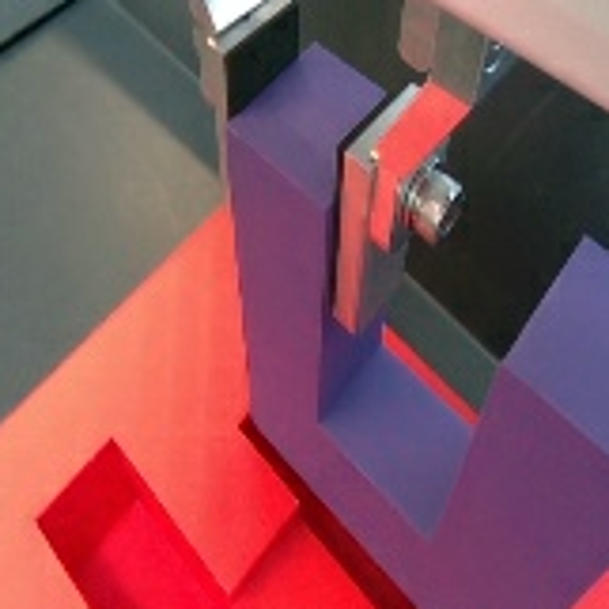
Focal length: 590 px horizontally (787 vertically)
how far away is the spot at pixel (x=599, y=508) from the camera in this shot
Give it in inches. 4.2 inches
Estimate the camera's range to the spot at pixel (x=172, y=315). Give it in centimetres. 23.4 centimetres
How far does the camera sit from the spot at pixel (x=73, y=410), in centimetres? 21.4 centimetres
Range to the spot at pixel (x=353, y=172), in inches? 4.6 inches
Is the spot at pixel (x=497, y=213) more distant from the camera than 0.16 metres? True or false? true
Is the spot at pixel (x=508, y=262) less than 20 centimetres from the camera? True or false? false
